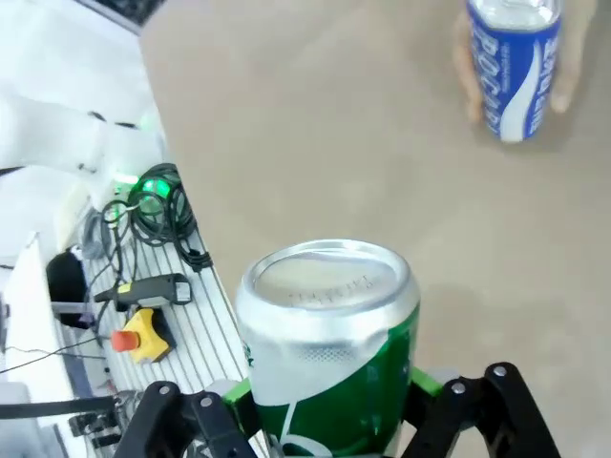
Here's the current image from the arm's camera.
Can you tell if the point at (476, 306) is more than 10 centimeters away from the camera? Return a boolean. True
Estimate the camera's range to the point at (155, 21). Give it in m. 0.547 meters.
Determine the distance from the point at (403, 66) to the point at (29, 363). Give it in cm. 111.6 centimeters.
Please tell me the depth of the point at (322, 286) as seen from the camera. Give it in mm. 89 millimeters.
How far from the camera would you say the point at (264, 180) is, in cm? 35.1 centimeters.
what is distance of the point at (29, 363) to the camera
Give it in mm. 710 millimeters.
